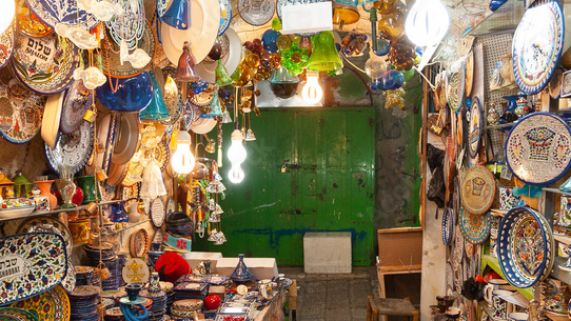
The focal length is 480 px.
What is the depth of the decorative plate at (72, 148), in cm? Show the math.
Endpoints: (47, 159), (93, 125)
Physical span ≈ 27.8 cm
Apparent span = √((93 - 47)² + (159 - 125)²) = 57 px
Depth = focal length · physical span / apparent span = 480 · 27.8 / 57 = 234.1 cm
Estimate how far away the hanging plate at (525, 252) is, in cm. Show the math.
Endpoints: (524, 207), (524, 288)
Physical span ≈ 28.5 cm
Apparent span = 288 - 207 = 81 px
Depth = focal length · physical span / apparent span = 480 · 28.5 / 81 = 168.9 cm
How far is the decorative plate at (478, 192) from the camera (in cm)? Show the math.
Endpoints: (478, 165), (478, 214)
Physical span ≈ 26.7 cm
Apparent span = 214 - 165 = 49 px
Depth = focal length · physical span / apparent span = 480 · 26.7 / 49 = 261.6 cm
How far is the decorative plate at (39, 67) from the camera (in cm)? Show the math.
Endpoints: (9, 61), (78, 61)
Physical span ≈ 26.1 cm
Apparent span = 78 - 9 = 69 px
Depth = focal length · physical span / apparent span = 480 · 26.1 / 69 = 181.6 cm
